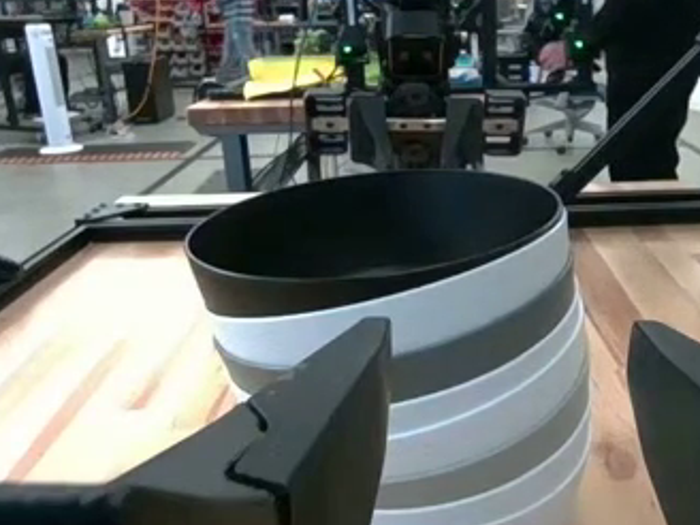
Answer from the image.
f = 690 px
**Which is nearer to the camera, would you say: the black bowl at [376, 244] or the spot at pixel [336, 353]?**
spot at pixel [336, 353]

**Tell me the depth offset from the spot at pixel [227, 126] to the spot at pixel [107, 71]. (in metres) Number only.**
3.672

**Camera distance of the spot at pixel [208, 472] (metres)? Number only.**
0.064

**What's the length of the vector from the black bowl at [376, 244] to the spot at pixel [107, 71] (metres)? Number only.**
5.589

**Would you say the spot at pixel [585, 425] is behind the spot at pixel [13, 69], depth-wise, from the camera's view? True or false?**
false

